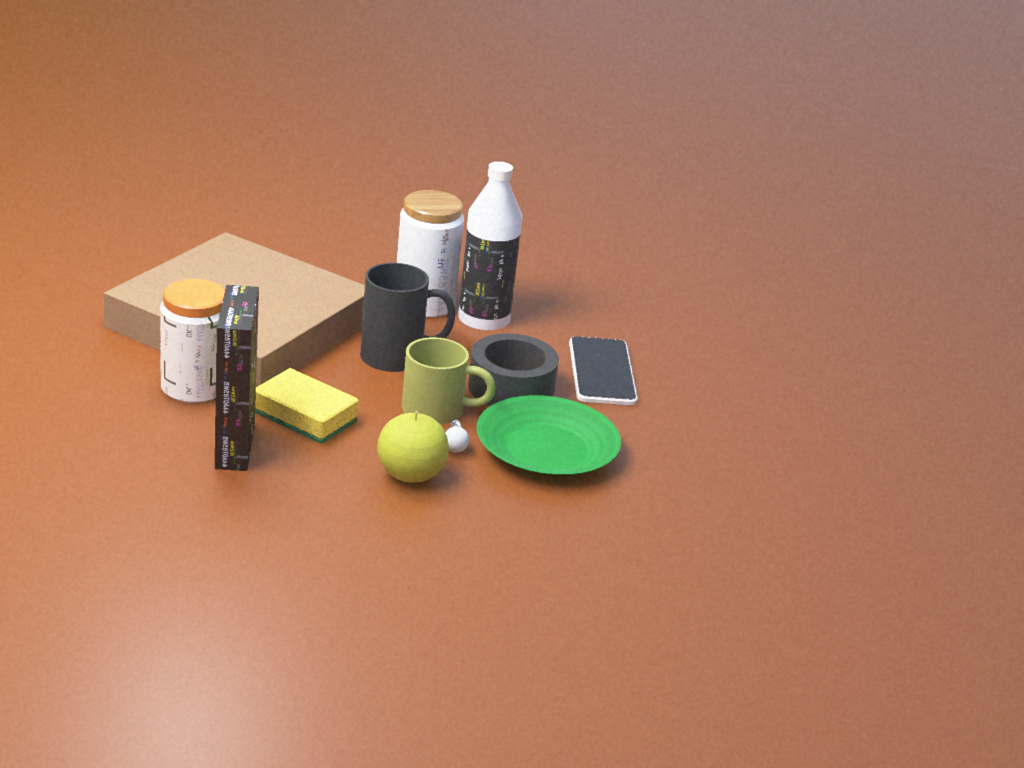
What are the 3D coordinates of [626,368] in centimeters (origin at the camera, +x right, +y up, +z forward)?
(14.5, 2.0, 206.5)

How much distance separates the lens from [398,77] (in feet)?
9.520

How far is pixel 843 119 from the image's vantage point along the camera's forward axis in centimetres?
295.9

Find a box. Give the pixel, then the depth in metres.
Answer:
(288, 301), 2.036 metres

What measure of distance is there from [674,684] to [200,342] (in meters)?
0.679

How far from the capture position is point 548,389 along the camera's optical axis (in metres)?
1.971

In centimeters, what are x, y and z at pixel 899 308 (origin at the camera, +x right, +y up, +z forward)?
(55.2, 10.7, 231.5)

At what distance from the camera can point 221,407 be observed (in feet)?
5.738

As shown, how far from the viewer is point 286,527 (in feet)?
5.616

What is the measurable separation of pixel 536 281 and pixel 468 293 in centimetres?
17.9

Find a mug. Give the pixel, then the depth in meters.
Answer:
(396, 314), 1.971 meters

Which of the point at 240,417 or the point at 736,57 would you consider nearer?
the point at 240,417

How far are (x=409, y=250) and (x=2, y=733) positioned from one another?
887 mm

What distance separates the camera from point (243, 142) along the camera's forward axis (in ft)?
8.454

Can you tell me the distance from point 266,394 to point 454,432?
0.731ft

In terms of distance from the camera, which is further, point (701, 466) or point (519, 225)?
point (519, 225)

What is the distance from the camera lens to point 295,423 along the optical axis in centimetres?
186.5

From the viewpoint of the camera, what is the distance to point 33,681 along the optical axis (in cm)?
147.1
